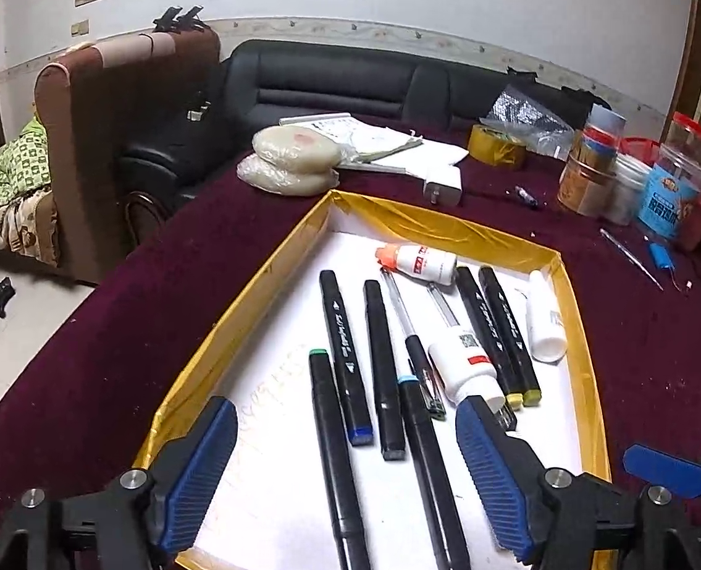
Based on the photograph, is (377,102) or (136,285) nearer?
(136,285)

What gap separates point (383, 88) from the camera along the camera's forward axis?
140.1 centimetres

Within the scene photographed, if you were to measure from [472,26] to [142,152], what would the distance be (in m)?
1.461

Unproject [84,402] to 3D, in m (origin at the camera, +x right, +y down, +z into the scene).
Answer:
(-0.163, 0.070, 0.185)

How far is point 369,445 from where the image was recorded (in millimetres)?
197

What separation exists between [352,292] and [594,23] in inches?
74.59

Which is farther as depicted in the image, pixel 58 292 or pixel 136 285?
pixel 58 292

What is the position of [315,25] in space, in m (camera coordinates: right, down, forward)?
(-0.155, -1.213, 1.480)

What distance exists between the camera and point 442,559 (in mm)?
141

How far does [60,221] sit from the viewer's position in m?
1.102

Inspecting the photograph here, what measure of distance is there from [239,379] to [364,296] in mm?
111

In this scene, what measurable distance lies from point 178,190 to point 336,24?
1.066 meters

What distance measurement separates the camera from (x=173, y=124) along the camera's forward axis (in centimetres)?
130.2

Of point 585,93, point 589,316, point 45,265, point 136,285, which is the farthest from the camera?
point 585,93

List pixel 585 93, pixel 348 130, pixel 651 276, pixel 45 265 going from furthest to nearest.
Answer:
pixel 585 93 → pixel 45 265 → pixel 348 130 → pixel 651 276

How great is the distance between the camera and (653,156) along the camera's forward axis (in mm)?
966

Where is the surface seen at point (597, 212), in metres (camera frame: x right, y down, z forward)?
(0.380, -0.115, 0.493)

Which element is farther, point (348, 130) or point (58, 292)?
point (58, 292)

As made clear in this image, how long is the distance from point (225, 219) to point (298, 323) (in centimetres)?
16.0

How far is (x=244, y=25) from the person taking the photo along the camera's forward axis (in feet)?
4.936

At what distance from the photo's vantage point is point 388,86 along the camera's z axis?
139.4cm

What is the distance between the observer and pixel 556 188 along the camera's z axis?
580 millimetres

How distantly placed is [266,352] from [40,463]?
165 millimetres
